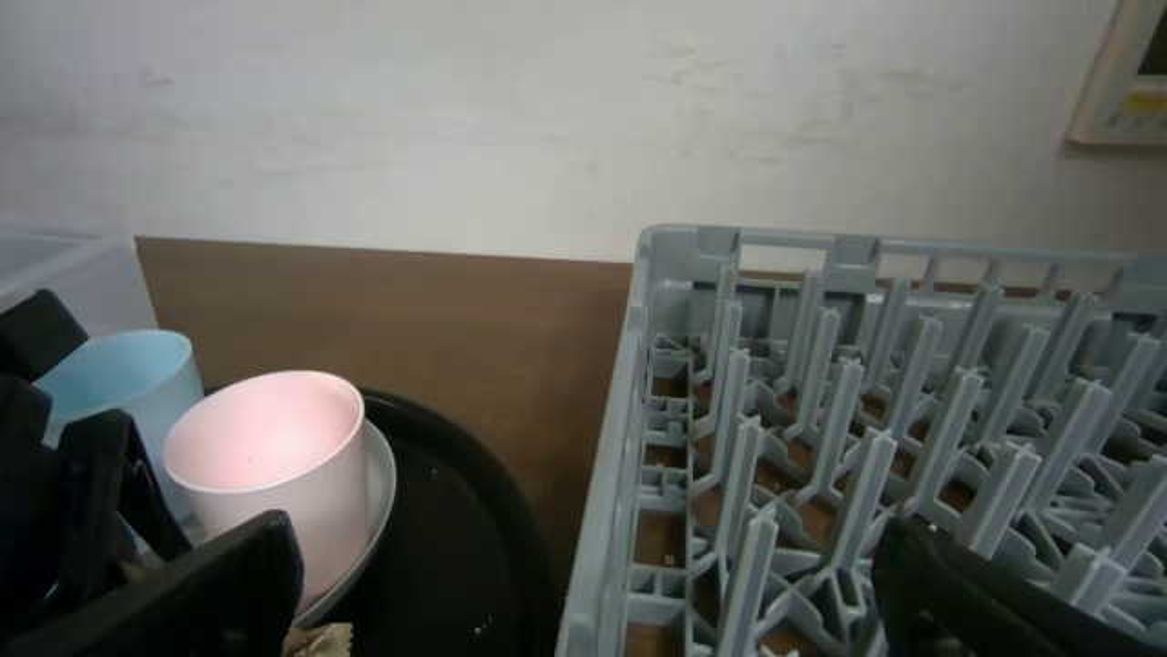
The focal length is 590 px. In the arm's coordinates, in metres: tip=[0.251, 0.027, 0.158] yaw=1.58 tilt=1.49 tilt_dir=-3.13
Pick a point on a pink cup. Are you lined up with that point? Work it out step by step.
Pink cup: at (265, 446)
Spot straight below the gripper: below the image
Offset right in the image ~ -0.148 m
Offset up in the image ~ 0.146 m
Image right, in the arm's axes = (cos(yaw), sin(yaw)) = (cos(1.58), sin(1.58)) = (-0.009, 1.000)
Image up, in the arm's axes = (-sin(yaw), cos(yaw)) = (-1.000, -0.009)
Move = offset right * image right + offset up * image up = -0.148 * (-0.009, 1.000) + 0.146 * (-1.000, -0.009) = (-0.145, -0.149) m
New position = tip + move = (0.251, 0.027) + (-0.145, -0.149) = (0.106, -0.122) m
Length of the move = sqrt((-0.145)**2 + (-0.149)**2) = 0.208 m
Lined up (within 0.02 m)? 0.208 >= 0.02, so no
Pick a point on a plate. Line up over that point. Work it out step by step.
Plate: at (383, 466)
Spot straight below the gripper: below the image
Offset right in the image ~ -0.105 m
Offset up in the image ~ 0.173 m
Image right, in the arm's axes = (cos(yaw), sin(yaw)) = (cos(1.58), sin(1.58)) = (-0.009, 1.000)
Image up, in the arm's axes = (-sin(yaw), cos(yaw)) = (-1.000, -0.009)
Move = offset right * image right + offset up * image up = -0.105 * (-0.009, 1.000) + 0.173 * (-1.000, -0.009) = (-0.172, -0.107) m
New position = tip + move = (0.251, 0.027) + (-0.172, -0.107) = (0.079, -0.080) m
Length of the move = sqrt((-0.172)**2 + (-0.107)**2) = 0.203 m
Lined up before moving (within 0.02 m)? 0.203 >= 0.02, so no
